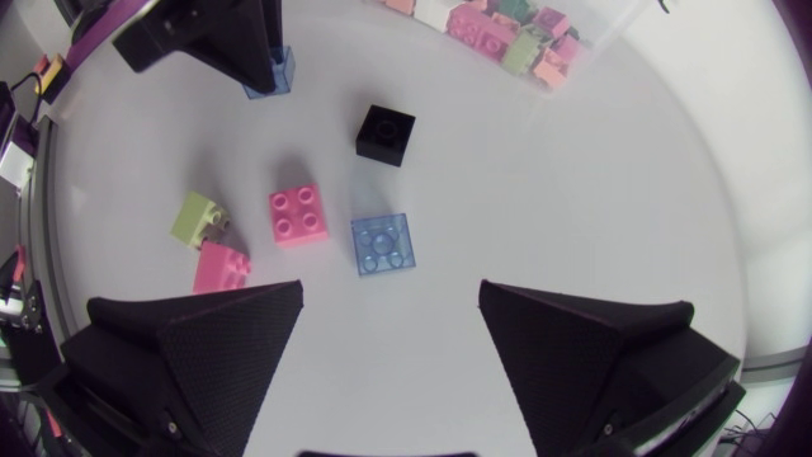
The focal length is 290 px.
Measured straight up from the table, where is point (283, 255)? Approx. 0 millimeters
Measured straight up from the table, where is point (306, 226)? Approx. 22 millimeters
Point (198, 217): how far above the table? Approx. 31 millimeters
